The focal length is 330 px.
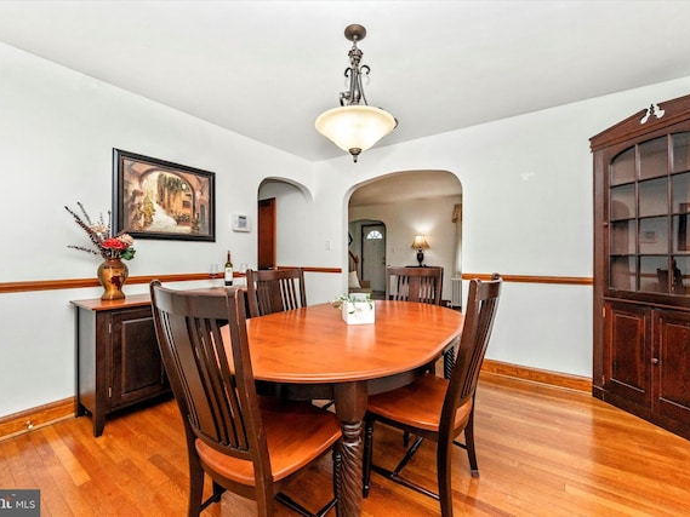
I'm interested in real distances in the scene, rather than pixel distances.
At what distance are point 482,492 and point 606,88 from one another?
2.92m

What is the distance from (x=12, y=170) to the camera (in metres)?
2.00

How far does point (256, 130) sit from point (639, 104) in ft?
10.6

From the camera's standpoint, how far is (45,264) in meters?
2.13

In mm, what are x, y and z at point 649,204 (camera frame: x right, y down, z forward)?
(2044, -366, 2207)

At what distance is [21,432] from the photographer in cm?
199

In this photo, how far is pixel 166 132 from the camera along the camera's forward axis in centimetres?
278

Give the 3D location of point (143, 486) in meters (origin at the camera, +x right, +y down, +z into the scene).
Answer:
(-0.95, 1.08, 1.55)

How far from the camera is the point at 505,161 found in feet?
10.0

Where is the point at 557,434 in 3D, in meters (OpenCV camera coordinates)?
(1.31, 1.08, 2.02)

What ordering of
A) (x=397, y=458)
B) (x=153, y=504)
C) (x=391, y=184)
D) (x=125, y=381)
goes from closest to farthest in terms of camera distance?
(x=153, y=504), (x=397, y=458), (x=125, y=381), (x=391, y=184)

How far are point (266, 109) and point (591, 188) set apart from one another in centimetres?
276

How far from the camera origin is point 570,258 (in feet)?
9.02

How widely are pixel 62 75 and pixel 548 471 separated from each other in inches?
148

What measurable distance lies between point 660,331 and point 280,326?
2383 millimetres

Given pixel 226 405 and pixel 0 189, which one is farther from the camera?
pixel 0 189

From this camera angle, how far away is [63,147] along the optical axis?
2.20m

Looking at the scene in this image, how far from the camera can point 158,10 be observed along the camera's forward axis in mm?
1678

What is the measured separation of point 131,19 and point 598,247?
11.0 ft

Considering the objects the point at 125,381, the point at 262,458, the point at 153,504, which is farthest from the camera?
the point at 125,381

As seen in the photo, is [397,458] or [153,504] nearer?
[153,504]

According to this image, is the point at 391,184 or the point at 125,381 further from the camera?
the point at 391,184

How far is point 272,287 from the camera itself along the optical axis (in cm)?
225
